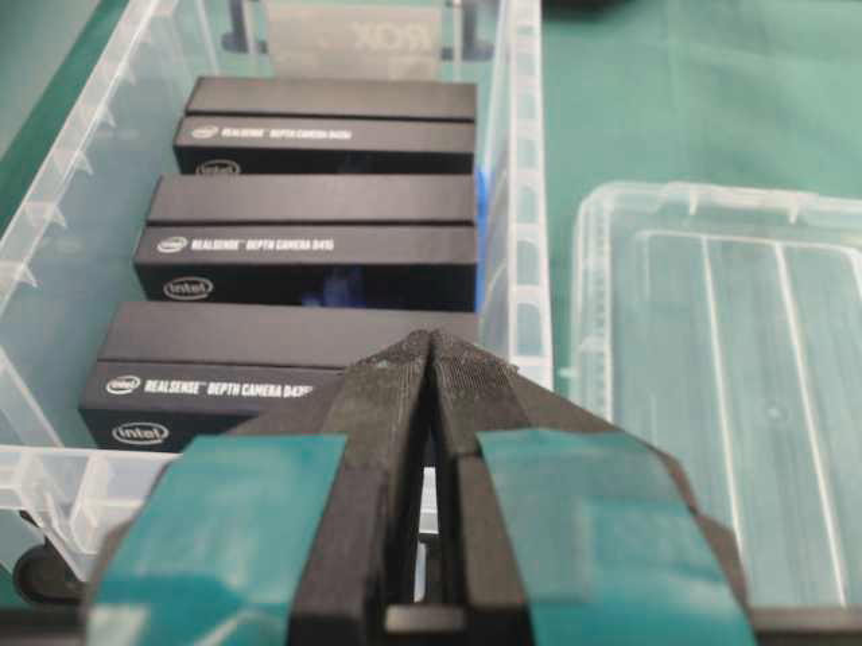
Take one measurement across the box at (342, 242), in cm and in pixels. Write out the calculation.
Actual size ≈ 14.2 cm
Edges: (139, 242), (476, 242)
Size in the image = 476 − 139 = 337 px
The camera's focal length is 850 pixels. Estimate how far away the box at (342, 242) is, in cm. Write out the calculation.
Distance from the camera = focal length × actual size ÷ size in the image = 850 × 14.2 ÷ 337 = 35.8 cm
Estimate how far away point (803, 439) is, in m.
0.42
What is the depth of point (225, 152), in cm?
40.6
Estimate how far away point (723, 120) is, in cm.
59.9
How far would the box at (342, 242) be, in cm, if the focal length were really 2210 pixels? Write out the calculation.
Distance from the camera = focal length × actual size ÷ size in the image = 2210 × 14.2 ÷ 337 = 93.1 cm
